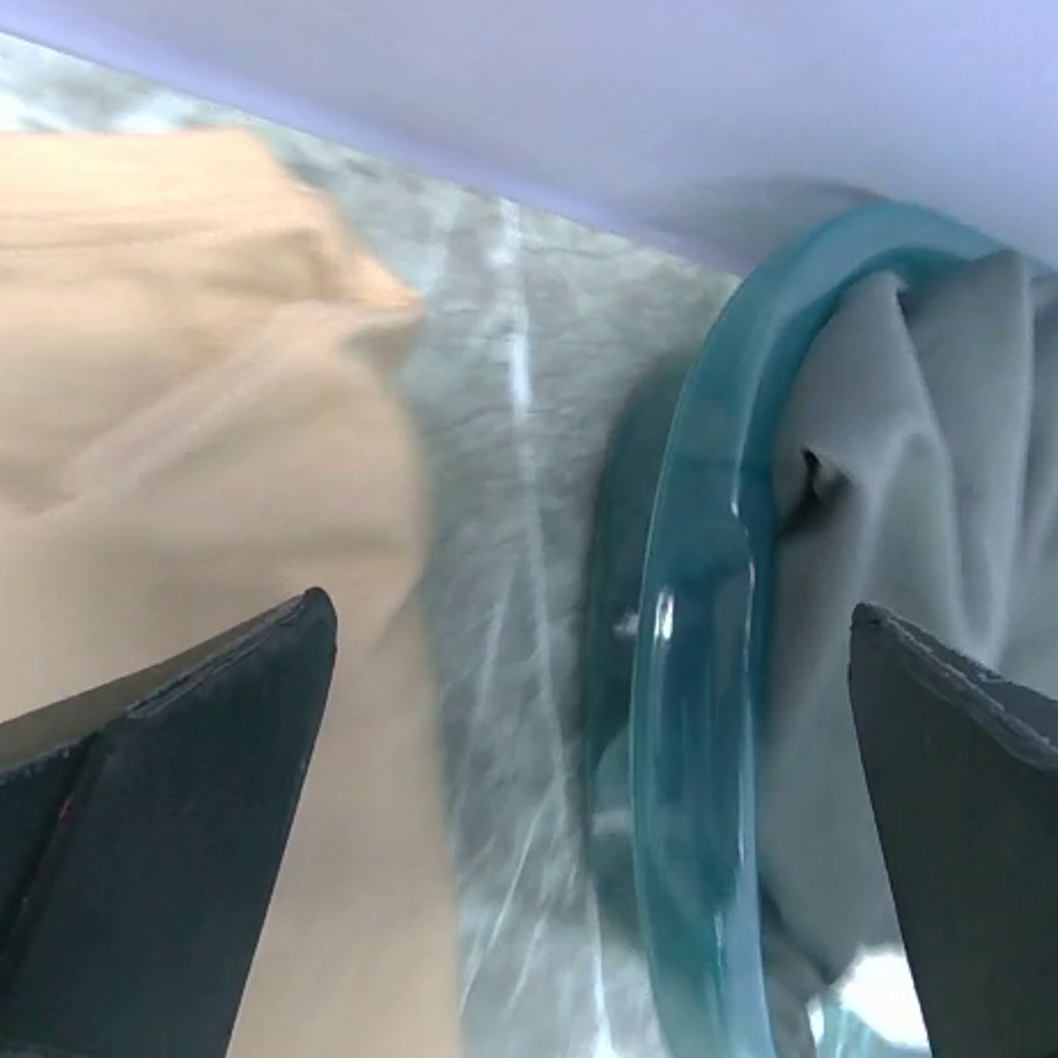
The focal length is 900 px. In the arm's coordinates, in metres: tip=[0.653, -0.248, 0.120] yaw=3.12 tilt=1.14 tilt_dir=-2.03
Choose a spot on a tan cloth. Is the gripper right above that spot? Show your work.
Tan cloth: at (154, 439)
Where the gripper would land: (352, 608)
Error right in the image ≈ -0.046 m
Error up in the image ≈ 0.035 m
Image right, in the arm's axes = (cos(yaw), sin(yaw)) = (cos(3.12), sin(3.12)) = (-1.000, 0.022)
Image up, in the arm's axes = (-sin(yaw), cos(yaw)) = (-0.022, -1.000)
Move = error right × image right + error up × image up = -0.046 × (-1.000, 0.022) + 0.035 × (-0.022, -1.000) = (0.045, -0.036) m
Goal = tip + move = (0.653, -0.248) + (0.045, -0.036) = (0.698, -0.284) m
Distance to move = √(0.045² + (-0.036)²) = 0.058 m
Lined up (within 0.02 m)? 0.058 ≥ 0.02, so no
